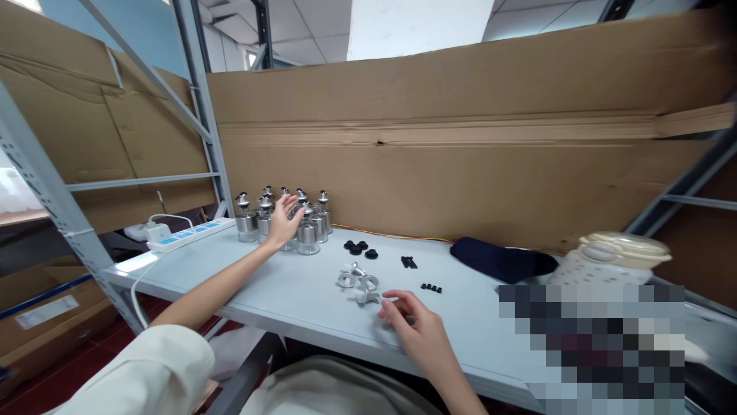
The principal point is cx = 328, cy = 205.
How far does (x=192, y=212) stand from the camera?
119.5 centimetres

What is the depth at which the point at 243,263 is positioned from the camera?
1.026 feet

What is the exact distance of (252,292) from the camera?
13.49 inches

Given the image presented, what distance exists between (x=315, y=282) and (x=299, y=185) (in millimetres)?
428

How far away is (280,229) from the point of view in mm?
353

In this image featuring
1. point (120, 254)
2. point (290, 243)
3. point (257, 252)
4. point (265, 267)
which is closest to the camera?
point (257, 252)

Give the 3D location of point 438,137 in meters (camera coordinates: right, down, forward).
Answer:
(0.273, -0.226, 0.451)

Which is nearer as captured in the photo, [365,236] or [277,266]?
[277,266]

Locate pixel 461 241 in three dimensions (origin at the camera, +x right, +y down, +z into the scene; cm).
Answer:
(34.3, 12.1, 47.1)

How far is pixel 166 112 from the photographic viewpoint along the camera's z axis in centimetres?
49.8

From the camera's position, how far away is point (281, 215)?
1.188 ft

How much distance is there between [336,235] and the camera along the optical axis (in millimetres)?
581

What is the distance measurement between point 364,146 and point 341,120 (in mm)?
116

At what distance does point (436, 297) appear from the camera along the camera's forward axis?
0.339 meters

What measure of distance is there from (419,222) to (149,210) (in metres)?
0.792

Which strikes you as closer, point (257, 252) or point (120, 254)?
point (257, 252)

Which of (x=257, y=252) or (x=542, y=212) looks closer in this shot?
(x=257, y=252)

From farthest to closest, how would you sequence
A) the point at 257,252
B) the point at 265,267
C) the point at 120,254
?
1. the point at 120,254
2. the point at 265,267
3. the point at 257,252

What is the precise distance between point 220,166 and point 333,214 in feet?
1.485

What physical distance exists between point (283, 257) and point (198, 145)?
56.0 centimetres

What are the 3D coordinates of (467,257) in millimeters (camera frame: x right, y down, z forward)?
(333, 164, 436)

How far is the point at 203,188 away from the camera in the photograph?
0.659 meters

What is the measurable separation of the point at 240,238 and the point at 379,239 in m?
0.415
